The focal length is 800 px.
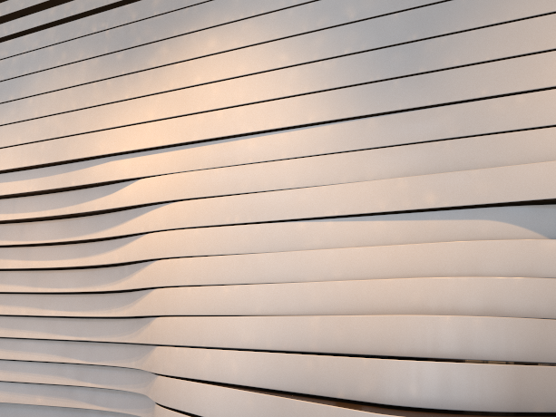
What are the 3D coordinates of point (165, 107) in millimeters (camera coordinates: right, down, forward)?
(-723, -648, 5128)

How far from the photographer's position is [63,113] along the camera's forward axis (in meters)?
5.67

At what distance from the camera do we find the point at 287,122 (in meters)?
4.59

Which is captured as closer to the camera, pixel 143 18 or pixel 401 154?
pixel 401 154

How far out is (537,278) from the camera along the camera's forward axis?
3.42 metres

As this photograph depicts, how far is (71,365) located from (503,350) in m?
4.07

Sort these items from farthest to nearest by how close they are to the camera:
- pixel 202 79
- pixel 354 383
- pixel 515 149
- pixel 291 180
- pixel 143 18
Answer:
pixel 143 18
pixel 202 79
pixel 291 180
pixel 515 149
pixel 354 383

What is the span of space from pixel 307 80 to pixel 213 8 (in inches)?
35.9

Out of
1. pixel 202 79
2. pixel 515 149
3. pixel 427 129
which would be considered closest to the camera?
pixel 515 149

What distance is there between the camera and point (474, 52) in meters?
4.04

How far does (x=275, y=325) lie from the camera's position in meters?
3.97

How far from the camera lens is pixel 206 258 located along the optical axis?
4705mm

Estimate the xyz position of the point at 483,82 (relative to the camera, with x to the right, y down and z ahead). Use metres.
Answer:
(1.00, -0.61, 3.99)

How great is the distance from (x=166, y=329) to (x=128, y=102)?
5.12ft

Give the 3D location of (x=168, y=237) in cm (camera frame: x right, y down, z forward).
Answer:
(-69, 19, 497)

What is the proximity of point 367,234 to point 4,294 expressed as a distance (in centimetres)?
348

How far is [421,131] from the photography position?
4142 millimetres

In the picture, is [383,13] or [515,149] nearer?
[515,149]

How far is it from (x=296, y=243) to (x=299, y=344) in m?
0.76

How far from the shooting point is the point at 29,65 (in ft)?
19.6

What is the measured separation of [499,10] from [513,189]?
3.00 feet

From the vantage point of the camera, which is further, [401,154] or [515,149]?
[401,154]

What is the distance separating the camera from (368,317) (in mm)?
3460
